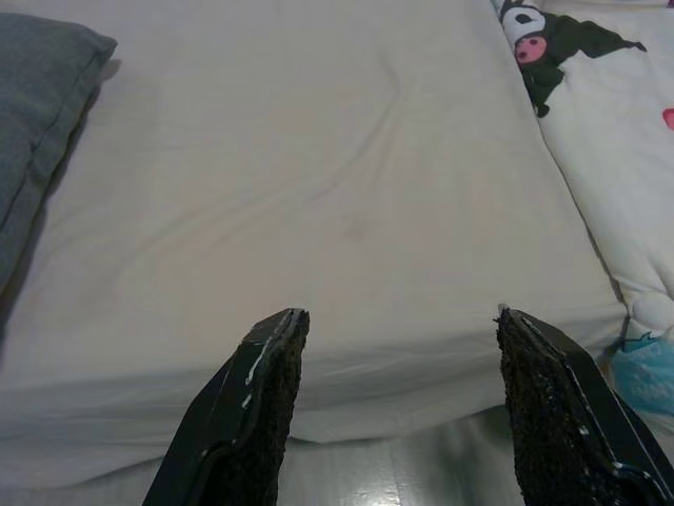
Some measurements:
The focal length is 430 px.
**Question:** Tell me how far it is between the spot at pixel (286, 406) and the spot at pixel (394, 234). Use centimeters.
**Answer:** 37.5 cm.

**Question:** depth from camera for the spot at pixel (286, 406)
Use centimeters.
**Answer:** 9.6 cm.

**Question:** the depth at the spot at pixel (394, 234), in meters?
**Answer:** 0.460 m.

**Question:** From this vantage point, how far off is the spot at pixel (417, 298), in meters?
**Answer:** 0.431 m.

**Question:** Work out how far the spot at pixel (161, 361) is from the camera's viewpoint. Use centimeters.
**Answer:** 38.2 cm.

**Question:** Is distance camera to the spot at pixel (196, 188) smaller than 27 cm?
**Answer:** No.

